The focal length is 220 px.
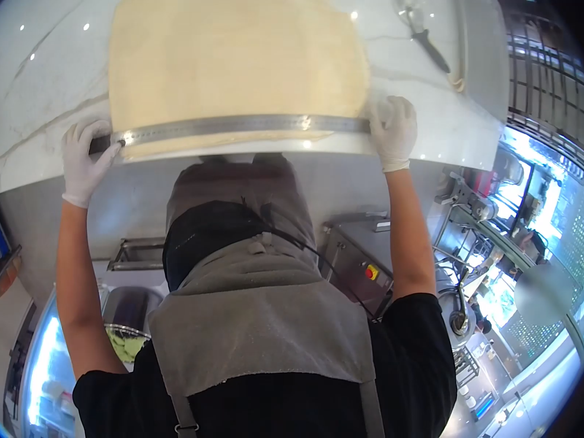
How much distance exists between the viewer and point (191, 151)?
1.108 ft

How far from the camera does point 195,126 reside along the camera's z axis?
0.316 m

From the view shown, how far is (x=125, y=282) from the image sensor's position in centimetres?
91.4

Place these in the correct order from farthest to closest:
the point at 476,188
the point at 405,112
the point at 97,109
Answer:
the point at 476,188
the point at 405,112
the point at 97,109

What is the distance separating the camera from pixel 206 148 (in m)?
0.345

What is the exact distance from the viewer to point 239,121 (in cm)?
33.4

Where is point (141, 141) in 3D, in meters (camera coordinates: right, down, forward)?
(-0.248, -0.130, 0.295)

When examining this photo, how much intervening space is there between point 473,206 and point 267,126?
2206 mm

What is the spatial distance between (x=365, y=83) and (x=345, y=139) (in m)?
0.121

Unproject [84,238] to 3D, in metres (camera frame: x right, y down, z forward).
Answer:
(-0.347, 0.037, 0.254)

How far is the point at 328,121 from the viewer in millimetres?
373

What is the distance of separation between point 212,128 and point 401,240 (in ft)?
1.272

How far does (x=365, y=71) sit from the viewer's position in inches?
13.42

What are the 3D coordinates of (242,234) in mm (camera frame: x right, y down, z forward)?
(-84, 27, 376)

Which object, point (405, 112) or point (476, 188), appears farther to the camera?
point (476, 188)

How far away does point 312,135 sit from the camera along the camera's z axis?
38.1 centimetres

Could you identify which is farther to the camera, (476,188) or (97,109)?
(476,188)

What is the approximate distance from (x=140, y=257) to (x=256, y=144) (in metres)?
1.441

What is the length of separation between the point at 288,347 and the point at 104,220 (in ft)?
4.878

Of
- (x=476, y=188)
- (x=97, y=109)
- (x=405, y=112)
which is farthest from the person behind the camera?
(x=476, y=188)

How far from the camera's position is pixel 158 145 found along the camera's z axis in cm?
31.1

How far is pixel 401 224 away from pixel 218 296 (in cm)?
33.4
